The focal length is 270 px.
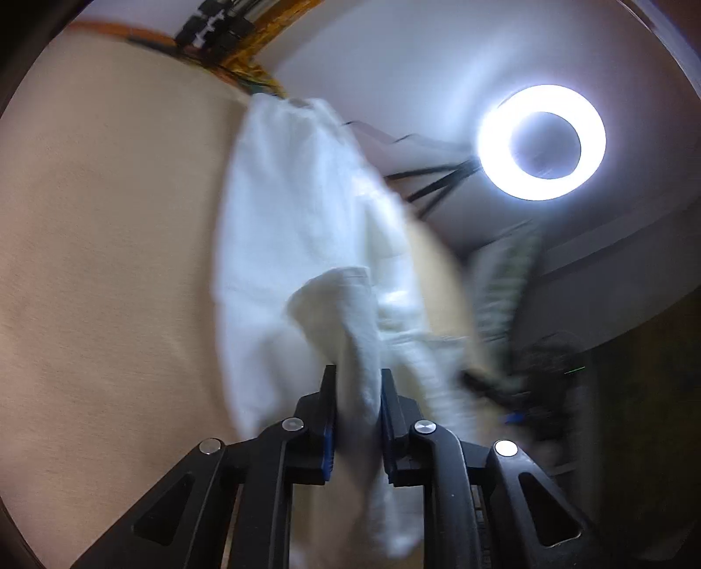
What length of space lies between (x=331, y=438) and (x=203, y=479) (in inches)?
1.60

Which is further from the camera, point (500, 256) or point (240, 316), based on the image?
point (500, 256)

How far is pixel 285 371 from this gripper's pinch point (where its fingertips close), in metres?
0.035

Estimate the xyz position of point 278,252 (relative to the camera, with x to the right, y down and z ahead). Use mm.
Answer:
(-46, -31, 159)

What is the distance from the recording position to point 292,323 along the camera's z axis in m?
0.139

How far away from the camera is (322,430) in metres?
0.075

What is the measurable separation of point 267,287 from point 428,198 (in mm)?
540

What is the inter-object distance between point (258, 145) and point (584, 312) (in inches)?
73.01

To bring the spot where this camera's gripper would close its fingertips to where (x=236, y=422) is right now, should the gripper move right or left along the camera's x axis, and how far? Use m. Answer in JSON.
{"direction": "left", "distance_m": 0.056}

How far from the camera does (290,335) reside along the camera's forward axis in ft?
0.467

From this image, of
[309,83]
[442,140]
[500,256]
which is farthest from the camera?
[500,256]

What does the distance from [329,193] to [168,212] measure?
0.171 meters

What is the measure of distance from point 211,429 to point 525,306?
178.8 cm

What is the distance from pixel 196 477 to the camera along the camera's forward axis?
50 millimetres

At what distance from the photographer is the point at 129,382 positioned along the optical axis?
7.8cm

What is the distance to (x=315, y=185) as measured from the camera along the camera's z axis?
0.669ft

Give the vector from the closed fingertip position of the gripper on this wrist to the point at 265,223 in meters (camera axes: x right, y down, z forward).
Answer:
(-0.057, -0.086, 0.031)

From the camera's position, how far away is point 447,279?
2.119 feet

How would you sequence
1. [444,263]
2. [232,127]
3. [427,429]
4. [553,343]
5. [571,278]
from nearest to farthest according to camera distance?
1. [427,429]
2. [232,127]
3. [553,343]
4. [444,263]
5. [571,278]

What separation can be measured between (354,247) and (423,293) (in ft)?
0.616

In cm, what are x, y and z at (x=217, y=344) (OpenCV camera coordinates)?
(-6.9, 2.1, 12.2)

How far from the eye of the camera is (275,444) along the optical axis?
0.066 meters

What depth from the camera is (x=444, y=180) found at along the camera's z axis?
19.73 inches

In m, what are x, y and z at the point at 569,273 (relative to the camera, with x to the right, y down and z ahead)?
(1.359, -0.182, 1.295)

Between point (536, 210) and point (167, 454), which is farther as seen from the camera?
point (536, 210)

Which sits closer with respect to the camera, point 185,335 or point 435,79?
point 185,335

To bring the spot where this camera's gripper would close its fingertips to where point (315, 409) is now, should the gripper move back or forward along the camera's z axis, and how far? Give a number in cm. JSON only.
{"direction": "back", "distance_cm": 4.4}
